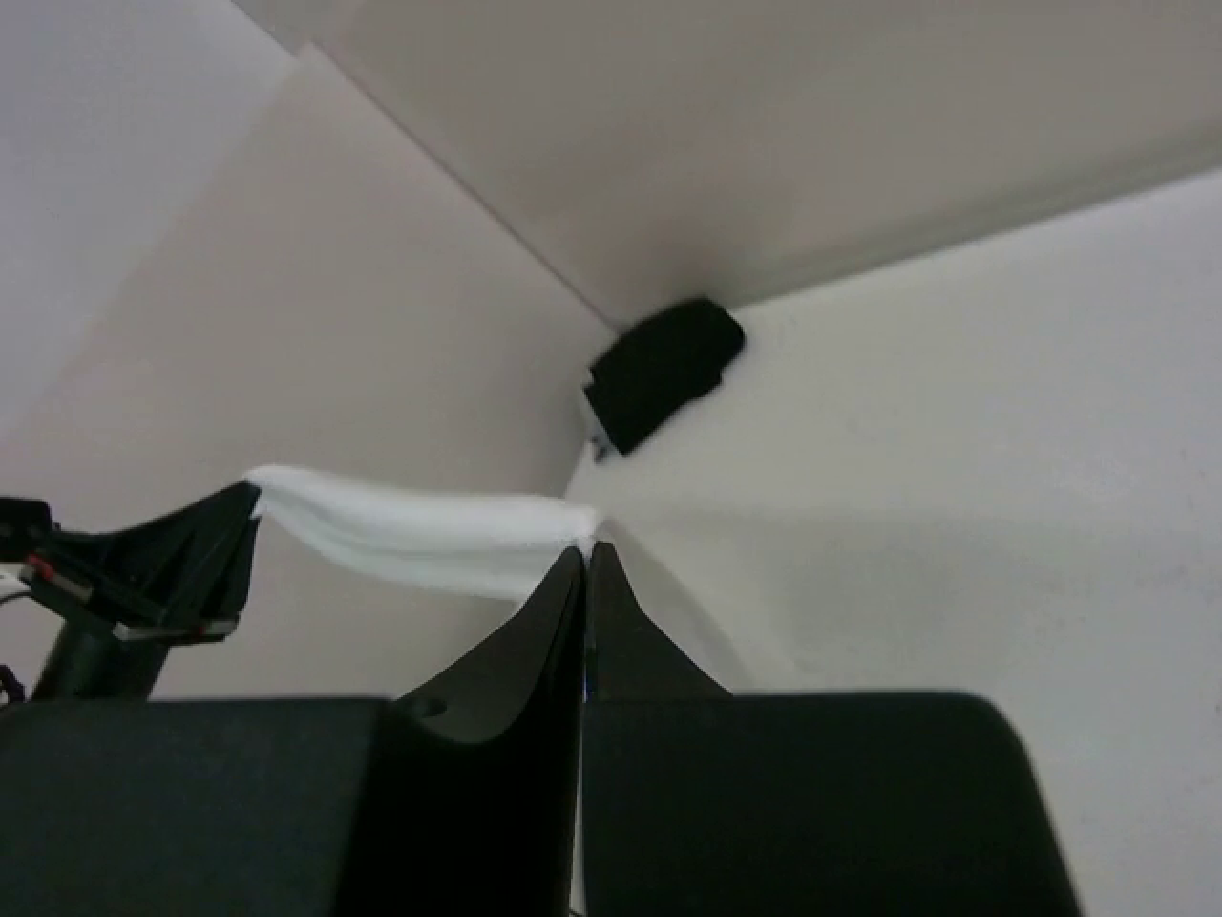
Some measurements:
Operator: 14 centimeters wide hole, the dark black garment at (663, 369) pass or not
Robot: no
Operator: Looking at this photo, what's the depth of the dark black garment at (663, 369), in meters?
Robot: 0.950
